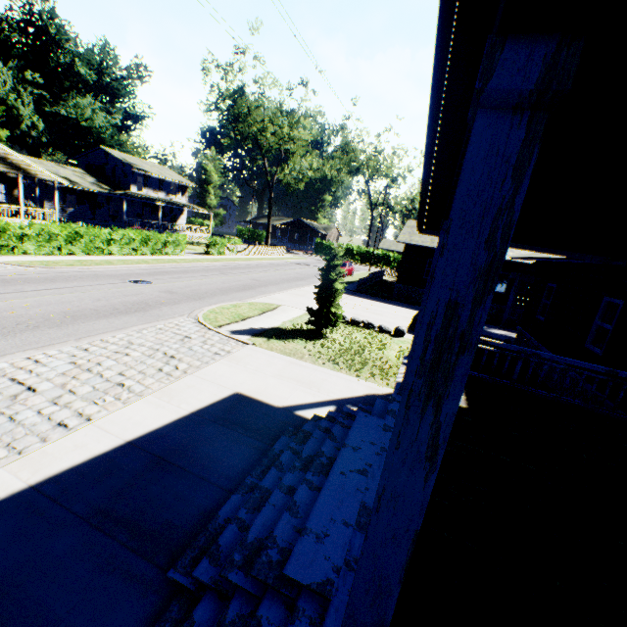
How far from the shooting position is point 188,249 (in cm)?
3450

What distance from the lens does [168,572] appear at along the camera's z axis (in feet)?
10.6

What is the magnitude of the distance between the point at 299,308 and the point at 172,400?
10321 millimetres

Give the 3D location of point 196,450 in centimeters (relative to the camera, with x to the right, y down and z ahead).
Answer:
(-201, 235, 539)

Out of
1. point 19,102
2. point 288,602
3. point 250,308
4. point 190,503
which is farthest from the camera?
point 19,102

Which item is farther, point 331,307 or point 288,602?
point 331,307

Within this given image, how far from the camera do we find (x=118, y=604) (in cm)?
315

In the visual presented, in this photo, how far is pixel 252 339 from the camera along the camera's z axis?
1076 centimetres

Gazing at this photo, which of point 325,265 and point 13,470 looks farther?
point 325,265

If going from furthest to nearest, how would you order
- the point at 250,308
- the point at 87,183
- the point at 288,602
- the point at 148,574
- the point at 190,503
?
1. the point at 87,183
2. the point at 250,308
3. the point at 190,503
4. the point at 148,574
5. the point at 288,602

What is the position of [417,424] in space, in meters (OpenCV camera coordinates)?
(0.39, 0.41, 1.17)

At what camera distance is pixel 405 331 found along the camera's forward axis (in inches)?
570

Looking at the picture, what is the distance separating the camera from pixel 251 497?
160 inches

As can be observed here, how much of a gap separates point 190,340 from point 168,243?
64.7 feet

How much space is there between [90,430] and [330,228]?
73.9 metres

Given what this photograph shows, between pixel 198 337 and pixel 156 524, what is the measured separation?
6.67 metres

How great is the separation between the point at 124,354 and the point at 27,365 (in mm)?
1871

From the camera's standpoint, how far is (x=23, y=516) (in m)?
3.82

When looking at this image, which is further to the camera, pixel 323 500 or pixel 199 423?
pixel 199 423

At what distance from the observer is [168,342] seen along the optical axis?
937cm

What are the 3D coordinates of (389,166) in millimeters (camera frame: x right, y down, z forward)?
(15114, -29350, 62406)

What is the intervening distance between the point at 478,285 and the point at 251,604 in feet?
11.3

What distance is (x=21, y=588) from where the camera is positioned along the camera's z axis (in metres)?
3.14
